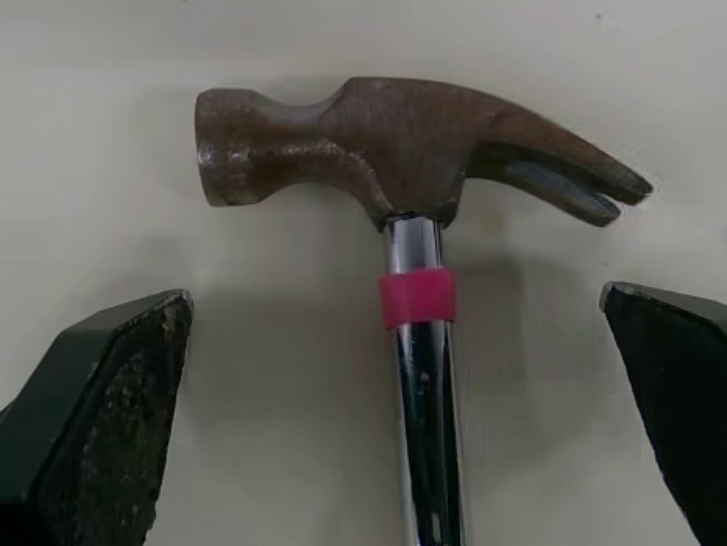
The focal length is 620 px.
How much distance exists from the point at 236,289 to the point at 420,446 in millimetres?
41

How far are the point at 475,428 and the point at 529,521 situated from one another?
0.016 metres

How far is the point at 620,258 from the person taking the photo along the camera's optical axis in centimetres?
11.1

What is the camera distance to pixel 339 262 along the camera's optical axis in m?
0.110

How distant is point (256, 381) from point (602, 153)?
0.070m

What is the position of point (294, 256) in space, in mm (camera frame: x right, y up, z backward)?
(-12, 3, -110)

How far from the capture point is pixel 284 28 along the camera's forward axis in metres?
0.118

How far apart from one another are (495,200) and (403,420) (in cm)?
4.4

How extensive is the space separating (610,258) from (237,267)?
67 mm

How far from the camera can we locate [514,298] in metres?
0.109

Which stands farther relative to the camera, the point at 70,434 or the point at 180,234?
the point at 180,234

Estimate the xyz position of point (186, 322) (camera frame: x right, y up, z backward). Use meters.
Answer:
(-0.028, -0.008, -0.098)

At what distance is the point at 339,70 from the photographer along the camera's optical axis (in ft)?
0.383

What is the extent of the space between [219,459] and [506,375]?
5.0cm

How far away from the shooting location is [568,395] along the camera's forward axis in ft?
0.344

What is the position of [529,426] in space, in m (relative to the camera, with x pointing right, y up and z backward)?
(0.028, -0.025, -0.103)

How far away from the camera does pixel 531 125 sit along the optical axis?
10.1 centimetres

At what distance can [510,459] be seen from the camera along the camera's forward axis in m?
0.101

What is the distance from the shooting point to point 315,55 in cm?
11.7

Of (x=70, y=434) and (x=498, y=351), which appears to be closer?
(x=70, y=434)
